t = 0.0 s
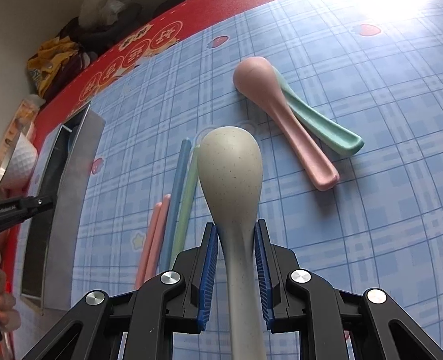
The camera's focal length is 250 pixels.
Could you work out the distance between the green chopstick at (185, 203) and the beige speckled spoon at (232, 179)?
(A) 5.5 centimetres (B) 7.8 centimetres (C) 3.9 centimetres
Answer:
B
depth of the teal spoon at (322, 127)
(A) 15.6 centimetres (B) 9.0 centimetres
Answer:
A
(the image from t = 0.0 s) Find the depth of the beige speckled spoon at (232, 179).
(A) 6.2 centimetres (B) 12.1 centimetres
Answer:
B
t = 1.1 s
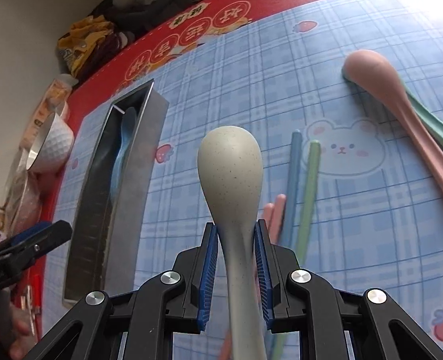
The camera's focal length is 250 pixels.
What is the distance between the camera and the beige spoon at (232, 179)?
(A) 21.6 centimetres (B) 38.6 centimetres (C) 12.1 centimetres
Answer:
C
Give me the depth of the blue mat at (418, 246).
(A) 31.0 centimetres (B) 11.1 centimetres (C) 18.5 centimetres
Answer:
B
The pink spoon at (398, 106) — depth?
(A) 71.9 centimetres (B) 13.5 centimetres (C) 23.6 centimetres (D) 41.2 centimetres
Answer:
B
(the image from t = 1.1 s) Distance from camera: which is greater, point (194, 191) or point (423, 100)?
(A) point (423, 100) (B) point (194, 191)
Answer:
B
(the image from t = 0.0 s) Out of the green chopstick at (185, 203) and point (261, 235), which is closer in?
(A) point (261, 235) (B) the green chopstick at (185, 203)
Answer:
A
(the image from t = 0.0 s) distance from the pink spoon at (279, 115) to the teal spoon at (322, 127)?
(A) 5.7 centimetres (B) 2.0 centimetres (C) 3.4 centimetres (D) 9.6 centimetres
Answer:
C
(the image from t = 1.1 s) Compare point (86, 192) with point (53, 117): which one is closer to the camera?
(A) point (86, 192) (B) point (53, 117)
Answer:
A
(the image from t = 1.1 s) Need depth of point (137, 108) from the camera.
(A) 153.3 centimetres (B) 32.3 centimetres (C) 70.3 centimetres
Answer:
B
